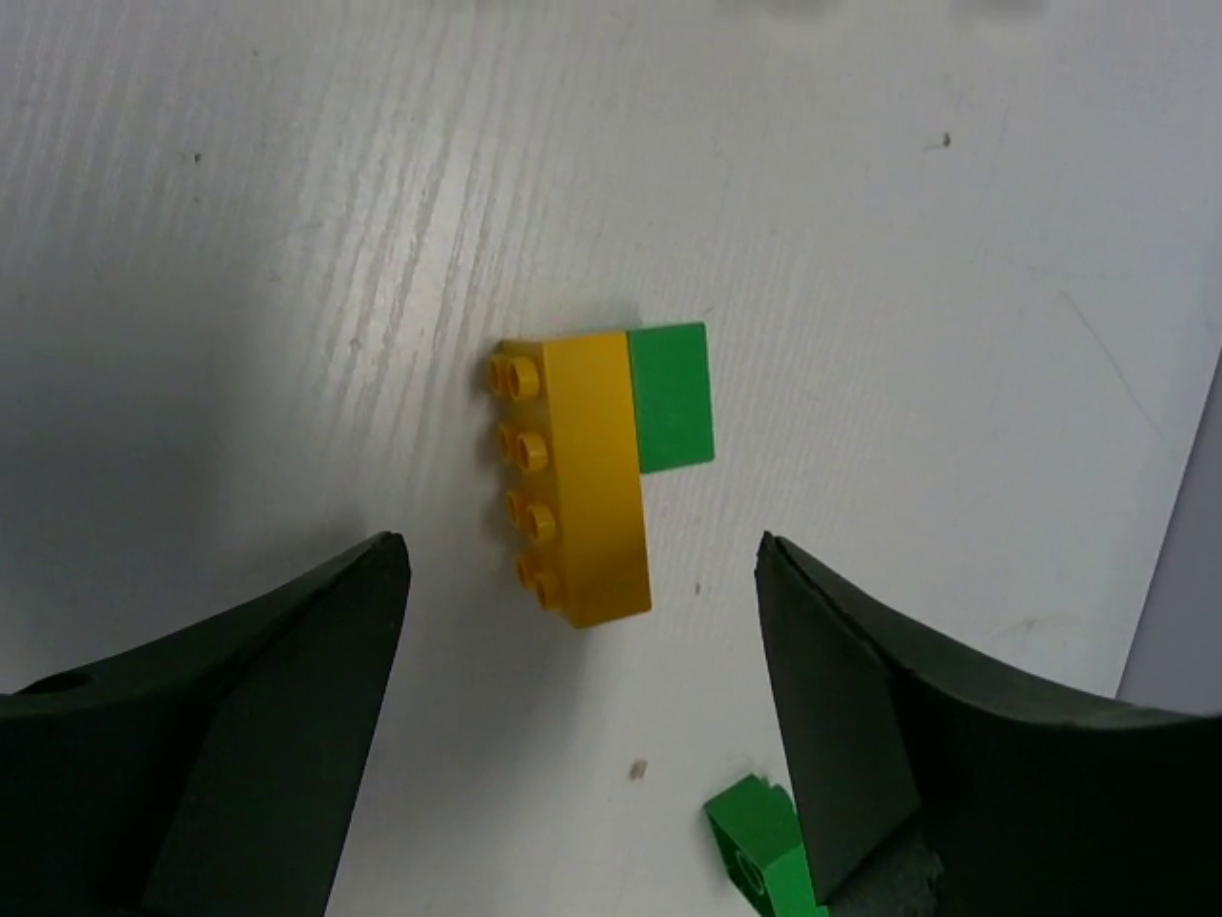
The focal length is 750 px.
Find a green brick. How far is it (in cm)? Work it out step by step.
Location: (669, 396)
Opposite edges: (666, 325), (679, 466)
Apparent size = √((679 - 666)² + (466 - 325)²) = 142 px
Real size ≈ 3.1 cm
Depth = focal length · real size / apparent size = 750 · 3.1 / 142 = 16.4 cm
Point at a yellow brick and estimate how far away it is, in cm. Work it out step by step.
Location: (575, 480)
Opposite edges: (557, 341), (588, 624)
Apparent size = √((588 - 557)² + (624 - 341)²) = 285 px
Real size ≈ 6.2 cm
Depth = focal length · real size / apparent size = 750 · 6.2 / 285 = 16.3 cm
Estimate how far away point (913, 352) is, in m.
0.23
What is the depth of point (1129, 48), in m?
0.24
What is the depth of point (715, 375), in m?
0.20
